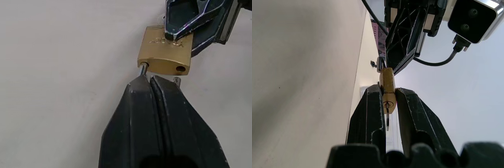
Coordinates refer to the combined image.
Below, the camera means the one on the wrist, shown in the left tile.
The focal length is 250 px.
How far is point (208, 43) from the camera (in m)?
0.12
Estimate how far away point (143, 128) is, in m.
0.07
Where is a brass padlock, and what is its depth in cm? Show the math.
Pixel: (164, 50)
Endpoints: (141, 45), (191, 57)
Size in pixels = √((191 − 141)² + (57 − 45)²) = 51 px
Actual size ≈ 2.3 cm
Depth = focal length × actual size ÷ size in pixels = 250 × 2.3 ÷ 51 = 11.3 cm
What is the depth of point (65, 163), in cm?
17.4
